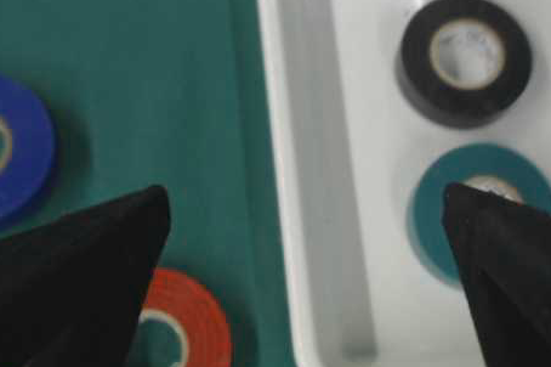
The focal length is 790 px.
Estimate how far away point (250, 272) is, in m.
0.376
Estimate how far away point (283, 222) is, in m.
0.345
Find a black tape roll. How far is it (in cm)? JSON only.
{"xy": [464, 27], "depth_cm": 39.7}
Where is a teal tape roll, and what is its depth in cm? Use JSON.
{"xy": [475, 161], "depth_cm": 37.7}
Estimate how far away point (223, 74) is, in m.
0.400
